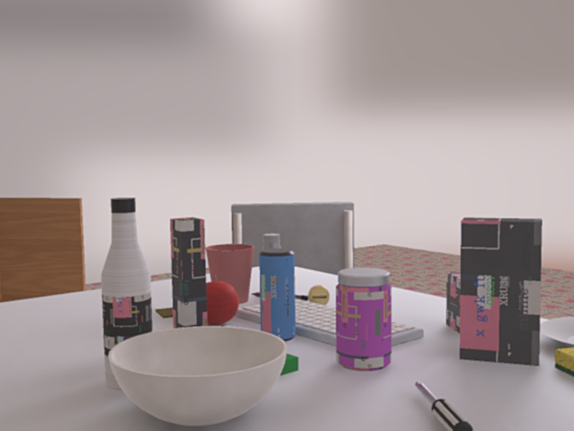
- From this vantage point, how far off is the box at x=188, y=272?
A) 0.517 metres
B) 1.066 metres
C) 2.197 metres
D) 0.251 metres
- B
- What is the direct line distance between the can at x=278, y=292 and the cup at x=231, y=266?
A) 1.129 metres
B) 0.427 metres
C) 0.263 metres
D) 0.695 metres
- C
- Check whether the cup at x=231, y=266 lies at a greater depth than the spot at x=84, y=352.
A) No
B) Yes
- B
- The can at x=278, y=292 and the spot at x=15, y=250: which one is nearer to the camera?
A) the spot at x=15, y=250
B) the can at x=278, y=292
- B
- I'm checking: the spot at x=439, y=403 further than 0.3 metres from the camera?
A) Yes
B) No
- A
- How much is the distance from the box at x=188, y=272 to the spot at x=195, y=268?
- 0.012 metres
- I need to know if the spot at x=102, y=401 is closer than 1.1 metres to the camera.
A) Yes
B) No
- A
